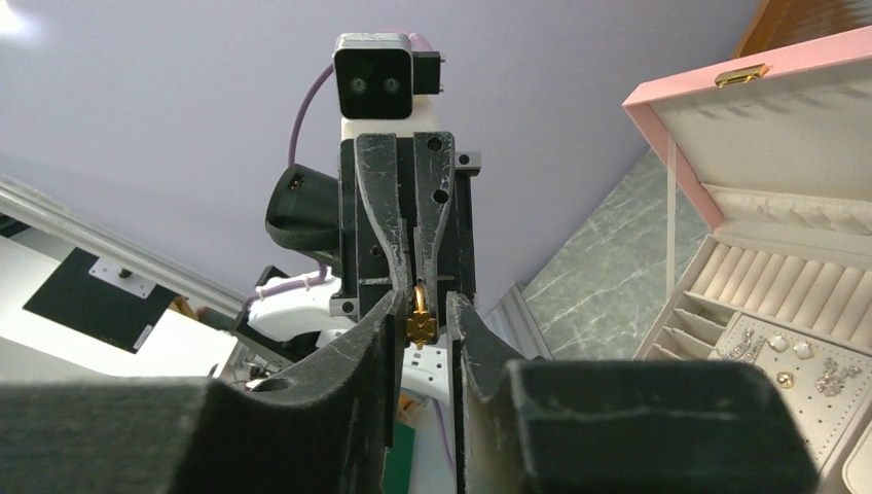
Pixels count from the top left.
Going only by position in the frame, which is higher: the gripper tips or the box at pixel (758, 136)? the box at pixel (758, 136)
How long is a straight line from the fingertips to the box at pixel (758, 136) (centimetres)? 32.3 centimetres
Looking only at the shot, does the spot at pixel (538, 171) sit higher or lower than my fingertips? higher
